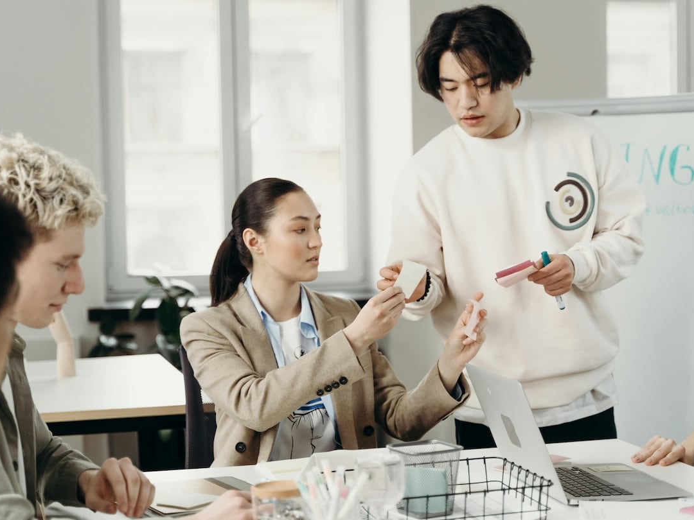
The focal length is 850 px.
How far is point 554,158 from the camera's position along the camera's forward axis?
6.93 feet

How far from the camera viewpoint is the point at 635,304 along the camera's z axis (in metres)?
3.51

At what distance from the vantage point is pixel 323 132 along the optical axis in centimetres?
457

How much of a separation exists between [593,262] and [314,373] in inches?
27.8

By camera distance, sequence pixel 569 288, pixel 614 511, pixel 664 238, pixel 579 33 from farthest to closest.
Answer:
pixel 579 33, pixel 664 238, pixel 569 288, pixel 614 511

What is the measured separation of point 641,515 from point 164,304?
283cm

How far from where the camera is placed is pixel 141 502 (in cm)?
144

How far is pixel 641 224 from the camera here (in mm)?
2193

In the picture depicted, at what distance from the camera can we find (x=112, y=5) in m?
4.28

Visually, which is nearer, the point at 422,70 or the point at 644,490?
the point at 644,490

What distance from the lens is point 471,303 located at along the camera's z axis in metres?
1.93

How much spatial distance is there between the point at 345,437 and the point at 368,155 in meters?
2.74

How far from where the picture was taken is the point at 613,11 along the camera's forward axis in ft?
15.6

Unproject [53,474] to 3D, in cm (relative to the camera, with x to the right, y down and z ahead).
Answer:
(-55, 40, 160)

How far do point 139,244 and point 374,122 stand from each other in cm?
136

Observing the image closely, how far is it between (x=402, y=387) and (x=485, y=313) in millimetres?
355

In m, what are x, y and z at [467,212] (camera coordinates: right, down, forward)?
(0.30, -0.12, 2.11)

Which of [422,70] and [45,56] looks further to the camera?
[45,56]

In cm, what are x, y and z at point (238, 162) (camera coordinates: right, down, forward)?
(-57, -51, 447)

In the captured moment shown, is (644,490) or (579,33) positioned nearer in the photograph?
(644,490)

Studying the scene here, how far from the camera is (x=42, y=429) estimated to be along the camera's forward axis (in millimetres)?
1687

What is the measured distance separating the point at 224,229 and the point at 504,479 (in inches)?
121

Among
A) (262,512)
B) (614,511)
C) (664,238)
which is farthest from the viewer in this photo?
(664,238)
